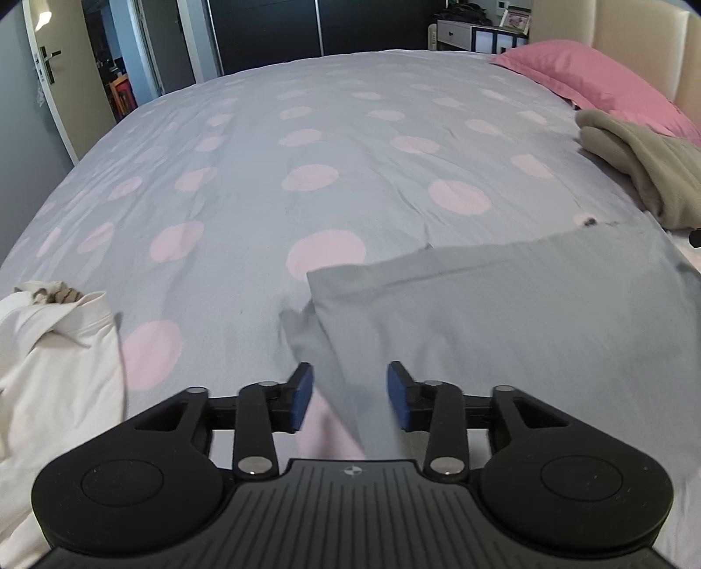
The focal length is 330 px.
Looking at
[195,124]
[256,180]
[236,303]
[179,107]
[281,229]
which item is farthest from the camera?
[179,107]

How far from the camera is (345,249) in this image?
11.80 inches

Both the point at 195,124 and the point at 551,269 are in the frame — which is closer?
the point at 551,269

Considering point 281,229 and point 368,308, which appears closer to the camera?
point 368,308

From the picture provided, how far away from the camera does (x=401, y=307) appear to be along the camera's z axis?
253 mm

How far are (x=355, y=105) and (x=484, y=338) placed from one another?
513 mm

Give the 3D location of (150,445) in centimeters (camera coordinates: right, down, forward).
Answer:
(-4.6, 3.6, 5.7)

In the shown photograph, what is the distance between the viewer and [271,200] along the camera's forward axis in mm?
362

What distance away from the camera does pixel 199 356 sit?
23.4cm

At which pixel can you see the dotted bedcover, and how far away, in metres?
[307, 131], 0.486 metres

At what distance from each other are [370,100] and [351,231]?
406 mm

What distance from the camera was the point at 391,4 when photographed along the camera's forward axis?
53.80 inches

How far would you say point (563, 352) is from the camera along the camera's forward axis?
213 mm

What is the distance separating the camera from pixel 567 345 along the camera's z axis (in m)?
0.216

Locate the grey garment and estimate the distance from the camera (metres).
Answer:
[504,307], 0.247 metres

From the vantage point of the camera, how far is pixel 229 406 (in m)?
0.088

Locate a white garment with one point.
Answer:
(57, 372)

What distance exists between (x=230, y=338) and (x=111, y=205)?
0.381 m

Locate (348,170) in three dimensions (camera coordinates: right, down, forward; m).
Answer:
(-0.006, -0.142, 0.393)

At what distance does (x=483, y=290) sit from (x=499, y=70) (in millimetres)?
954
